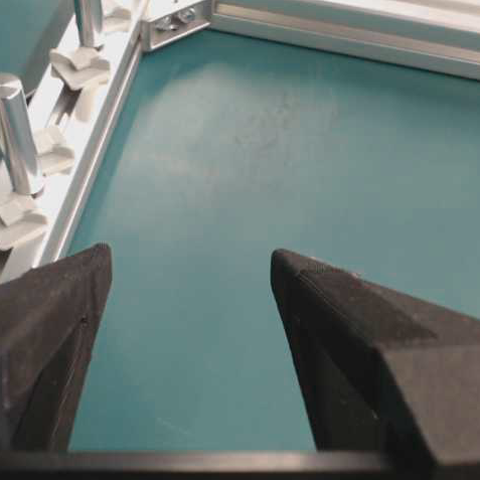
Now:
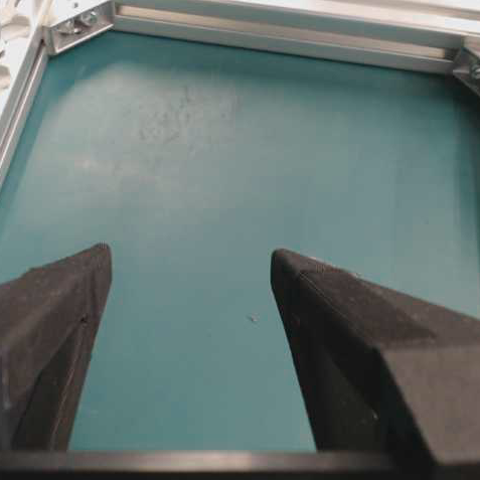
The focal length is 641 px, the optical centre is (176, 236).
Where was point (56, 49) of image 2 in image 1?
[151, 45]
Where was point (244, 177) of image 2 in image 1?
[344, 190]
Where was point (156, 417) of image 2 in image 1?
[251, 440]
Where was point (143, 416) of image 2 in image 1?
[237, 438]
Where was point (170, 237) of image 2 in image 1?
[267, 250]
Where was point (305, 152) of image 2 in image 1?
[409, 167]
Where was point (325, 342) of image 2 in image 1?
on the gripper
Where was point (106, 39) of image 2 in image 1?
[201, 38]
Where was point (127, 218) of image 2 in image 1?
[221, 226]
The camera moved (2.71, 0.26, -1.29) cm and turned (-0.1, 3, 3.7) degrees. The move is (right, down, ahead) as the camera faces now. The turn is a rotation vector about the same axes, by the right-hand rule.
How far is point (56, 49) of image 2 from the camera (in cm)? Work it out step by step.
In image 1: (151, 45)
Lens distortion: small
With the camera's turn undone = (151, 45) rotated by (0.1, -3, -3.7) degrees = (105, 46)
Parallax in x = 105 - 56 = 49 px
Pixels from centre = 105 - 176 = -71 px
Depth = (focal length * move right - pixels from centre * move ahead) / parallax = (641 * 2.71 - (-71) * (-1.29)) / 49 = (1737.11 - 91.59) / 49 = 1645.52 / 49 = 33.6 cm
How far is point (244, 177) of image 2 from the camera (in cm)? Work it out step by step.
In image 1: (344, 190)
Lens distortion: small
With the camera's turn undone = (344, 190) rotated by (0.1, -3, -3.7) degrees = (305, 180)
Parallax in x = 305 - 244 = 61 px
Pixels from centre = 305 - 176 = 129 px
Depth = (focal length * move right - pixels from centre * move ahead) / parallax = (641 * 2.71 - 129 * (-1.29)) / 61 = (1737.11 - (-166.41)) / 61 = 1903.52 / 61 = 31.2 cm
